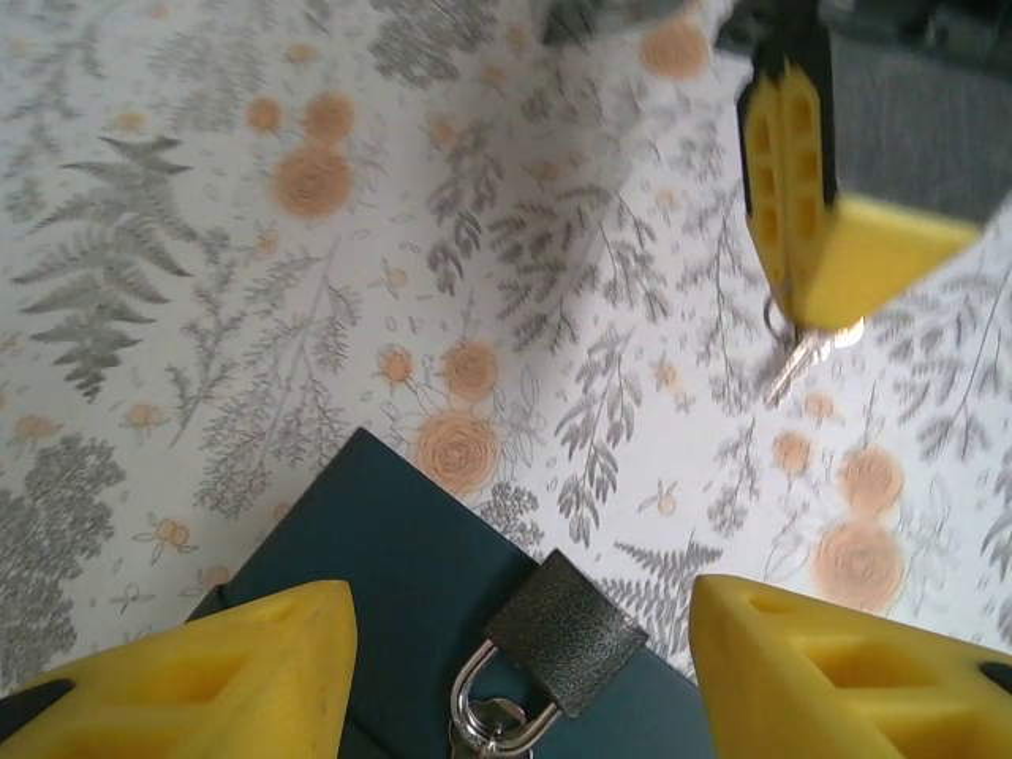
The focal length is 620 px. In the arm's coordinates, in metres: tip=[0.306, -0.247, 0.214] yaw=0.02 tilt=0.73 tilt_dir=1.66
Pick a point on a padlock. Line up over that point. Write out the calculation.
Padlock: at (565, 636)
Spot straight below the gripper: (539, 587)
Offset right in the image ≈ 0.006 m
Offset up in the image ≈ -0.012 m
Image right, in the arm's axes = (cos(yaw), sin(yaw)) = (cos(0.02), sin(0.02)) = (1.000, 0.020)
Image up, in the arm's axes = (-sin(yaw), cos(yaw)) = (-0.020, 1.000)
Move = offset right * image right + offset up * image up = 0.006 * (1.000, 0.020) + (-0.012) * (-0.020, 1.000) = (0.006, -0.012) m
New position = tip + move = (0.306, -0.247) + (0.006, -0.012) = (0.312, -0.259) m
Length of the move = sqrt(0.006^2 + (-0.012)^2) = 0.013 m
Lined up to begin with (within 0.02 m)? 0.013 < 0.02, so yes
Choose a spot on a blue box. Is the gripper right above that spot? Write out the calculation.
Blue box: at (397, 577)
Spot straight below the gripper: (539, 587)
Offset right in the image ≈ -0.040 m
Offset up in the image ≈ 0.002 m
Image right, in the arm's axes = (cos(yaw), sin(yaw)) = (cos(0.02), sin(0.02)) = (1.000, 0.020)
Image up, in the arm's axes = (-sin(yaw), cos(yaw)) = (-0.020, 1.000)
Move = offset right * image right + offset up * image up = -0.040 * (1.000, 0.020) + 0.002 * (-0.020, 1.000) = (-0.040, 0.001) m
New position = tip + move = (0.306, -0.247) + (-0.040, 0.001) = (0.266, -0.246) m
Length of the move = sqrt((-0.040)^2 + 0.001^2) = 0.040 m
Lined up (within 0.02 m)? 0.040 >= 0.02, so no
